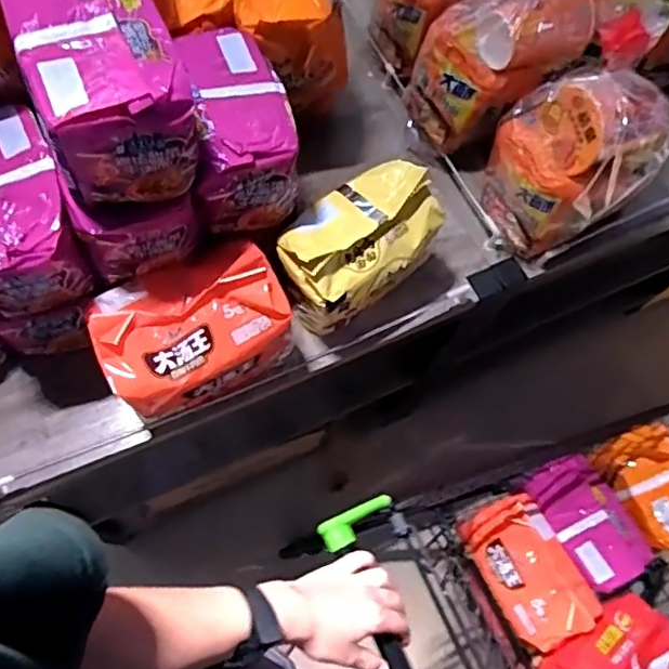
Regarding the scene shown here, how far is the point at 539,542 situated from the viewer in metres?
1.031

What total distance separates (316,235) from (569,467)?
2.085 ft

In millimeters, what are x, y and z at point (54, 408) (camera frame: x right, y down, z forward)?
(-377, 99, 808)

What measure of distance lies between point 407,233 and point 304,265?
5.69 inches

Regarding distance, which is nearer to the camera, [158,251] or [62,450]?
[158,251]

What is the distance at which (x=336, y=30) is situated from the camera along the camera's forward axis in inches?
30.90

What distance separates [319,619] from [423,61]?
75.0 cm

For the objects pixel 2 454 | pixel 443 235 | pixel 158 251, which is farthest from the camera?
pixel 443 235

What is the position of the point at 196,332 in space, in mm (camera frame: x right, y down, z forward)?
(-156, -2, 683)

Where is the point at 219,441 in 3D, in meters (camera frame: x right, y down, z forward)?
(-0.216, 0.196, 1.136)

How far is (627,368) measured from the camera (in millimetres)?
2167

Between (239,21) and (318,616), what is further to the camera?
(239,21)

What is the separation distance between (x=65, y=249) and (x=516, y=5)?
2.031 ft

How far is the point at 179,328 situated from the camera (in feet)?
2.258

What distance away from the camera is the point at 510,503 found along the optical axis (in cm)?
104.8

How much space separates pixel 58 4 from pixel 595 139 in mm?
600

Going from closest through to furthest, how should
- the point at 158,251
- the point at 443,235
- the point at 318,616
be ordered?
the point at 318,616 → the point at 158,251 → the point at 443,235

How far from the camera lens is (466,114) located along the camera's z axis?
866 millimetres

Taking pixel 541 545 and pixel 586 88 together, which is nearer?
pixel 586 88

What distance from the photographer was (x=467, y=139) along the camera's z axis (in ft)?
2.966

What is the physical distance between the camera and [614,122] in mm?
731

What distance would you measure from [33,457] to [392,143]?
69.8 cm

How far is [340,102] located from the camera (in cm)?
100.9
